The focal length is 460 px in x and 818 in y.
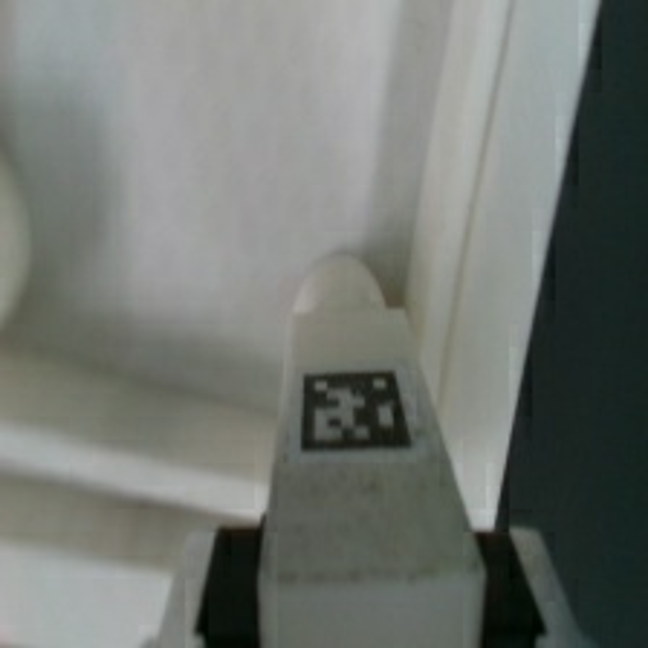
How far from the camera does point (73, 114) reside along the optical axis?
140 millimetres

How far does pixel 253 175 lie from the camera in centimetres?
14.5

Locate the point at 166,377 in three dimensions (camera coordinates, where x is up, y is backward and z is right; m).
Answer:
(-0.011, -0.153, -0.054)

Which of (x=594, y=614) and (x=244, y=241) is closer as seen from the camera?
(x=244, y=241)

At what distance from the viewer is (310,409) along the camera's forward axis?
8.5 cm

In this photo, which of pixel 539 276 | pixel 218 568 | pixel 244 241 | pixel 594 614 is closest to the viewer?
pixel 218 568

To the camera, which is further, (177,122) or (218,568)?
(177,122)

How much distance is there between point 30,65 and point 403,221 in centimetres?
11.7

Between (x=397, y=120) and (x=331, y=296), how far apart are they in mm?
41

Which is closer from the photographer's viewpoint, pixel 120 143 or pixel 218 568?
pixel 218 568

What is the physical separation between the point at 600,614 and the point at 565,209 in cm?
9.5

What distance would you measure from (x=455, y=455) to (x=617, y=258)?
0.236 feet

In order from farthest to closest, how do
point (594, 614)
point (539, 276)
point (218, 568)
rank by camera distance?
point (594, 614)
point (539, 276)
point (218, 568)

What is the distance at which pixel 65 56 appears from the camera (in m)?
0.137

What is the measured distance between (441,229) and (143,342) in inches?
3.83

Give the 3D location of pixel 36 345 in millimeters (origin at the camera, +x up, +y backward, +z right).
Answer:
(-5, -149, -95)

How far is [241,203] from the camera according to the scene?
0.480 feet

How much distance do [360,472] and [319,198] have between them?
0.082 metres

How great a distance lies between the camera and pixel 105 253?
14.7cm

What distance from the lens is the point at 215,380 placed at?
0.154 m

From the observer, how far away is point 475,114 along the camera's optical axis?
0.388 ft

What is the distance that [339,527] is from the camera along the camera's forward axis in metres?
0.067

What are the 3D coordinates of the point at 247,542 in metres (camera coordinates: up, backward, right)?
(-0.022, -0.080, -0.014)
